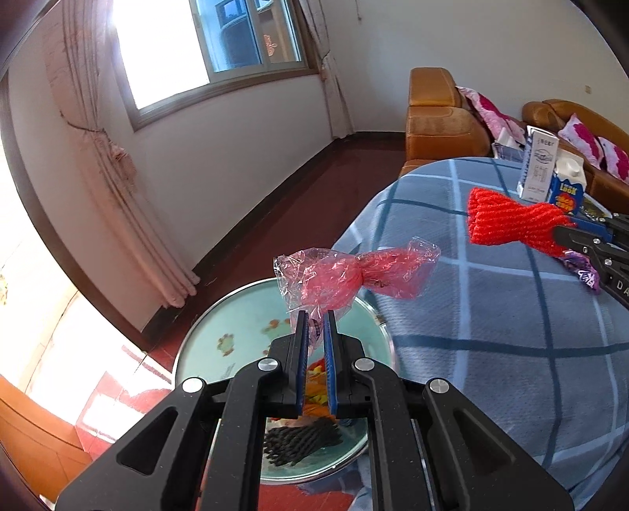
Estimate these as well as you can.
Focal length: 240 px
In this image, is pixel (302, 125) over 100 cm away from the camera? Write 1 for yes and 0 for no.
1

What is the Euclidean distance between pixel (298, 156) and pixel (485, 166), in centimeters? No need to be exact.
168

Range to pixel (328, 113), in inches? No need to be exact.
84

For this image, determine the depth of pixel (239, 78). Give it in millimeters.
1154

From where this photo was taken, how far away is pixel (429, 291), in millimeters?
212

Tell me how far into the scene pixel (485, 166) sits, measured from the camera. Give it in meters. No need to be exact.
0.39

